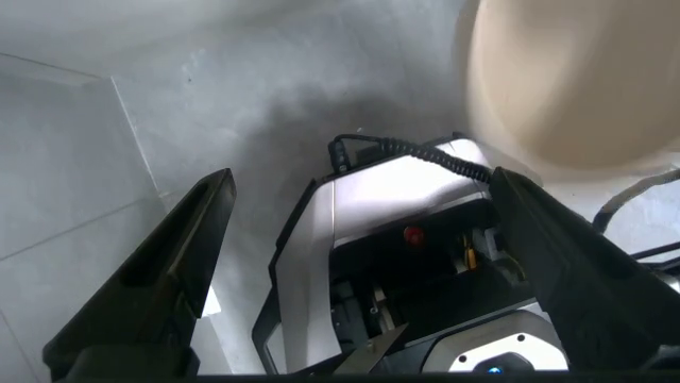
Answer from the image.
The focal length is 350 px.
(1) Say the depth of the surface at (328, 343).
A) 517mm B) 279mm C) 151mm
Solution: A) 517mm
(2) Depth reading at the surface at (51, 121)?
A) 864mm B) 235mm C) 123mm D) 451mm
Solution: D) 451mm
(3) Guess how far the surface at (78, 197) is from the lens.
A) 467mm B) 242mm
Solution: A) 467mm
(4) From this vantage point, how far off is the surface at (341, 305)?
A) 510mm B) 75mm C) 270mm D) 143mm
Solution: A) 510mm
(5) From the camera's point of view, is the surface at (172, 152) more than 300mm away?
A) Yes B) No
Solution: A) Yes
